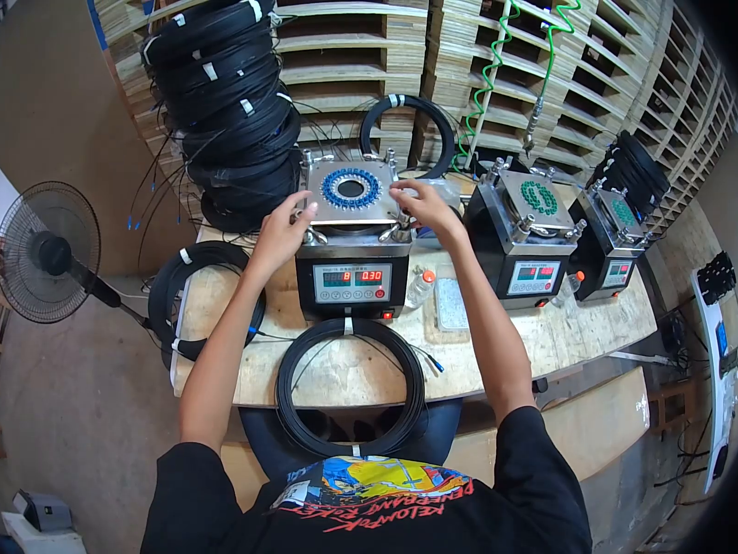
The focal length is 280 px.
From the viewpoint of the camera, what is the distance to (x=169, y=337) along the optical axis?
56.3cm

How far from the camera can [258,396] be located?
1.848 feet

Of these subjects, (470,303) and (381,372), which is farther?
(381,372)

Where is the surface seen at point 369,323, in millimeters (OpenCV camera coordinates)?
(3, 102, 622)

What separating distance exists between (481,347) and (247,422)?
22.31 inches

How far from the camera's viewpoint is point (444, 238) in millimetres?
417

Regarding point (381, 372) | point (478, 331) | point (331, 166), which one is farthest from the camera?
point (381, 372)

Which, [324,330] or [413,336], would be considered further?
[413,336]

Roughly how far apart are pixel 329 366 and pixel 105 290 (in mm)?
1016

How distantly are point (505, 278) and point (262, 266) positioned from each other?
1.678 feet

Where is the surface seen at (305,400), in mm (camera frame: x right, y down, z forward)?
(-135, 276, 576)

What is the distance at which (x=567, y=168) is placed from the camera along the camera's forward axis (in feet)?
3.695

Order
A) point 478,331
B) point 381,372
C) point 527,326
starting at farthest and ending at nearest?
point 527,326, point 381,372, point 478,331

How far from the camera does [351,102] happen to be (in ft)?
2.716

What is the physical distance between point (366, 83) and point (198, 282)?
0.855 metres

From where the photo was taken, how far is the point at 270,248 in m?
0.386

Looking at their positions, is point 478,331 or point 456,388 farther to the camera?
point 456,388

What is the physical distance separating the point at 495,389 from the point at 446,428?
0.343m

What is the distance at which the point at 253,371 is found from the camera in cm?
58.9

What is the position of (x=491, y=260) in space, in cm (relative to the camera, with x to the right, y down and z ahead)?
(29.4, -3.8, 63.5)

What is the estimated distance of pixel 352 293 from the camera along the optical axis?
573mm

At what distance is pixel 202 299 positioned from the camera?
65.5 centimetres

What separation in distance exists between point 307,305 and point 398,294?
0.628 feet
